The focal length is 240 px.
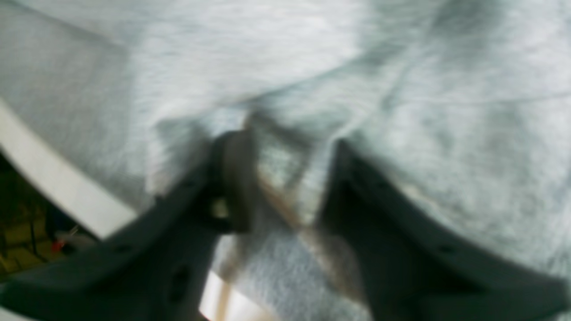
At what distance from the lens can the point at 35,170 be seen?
0.218 meters

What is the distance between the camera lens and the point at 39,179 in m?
0.217
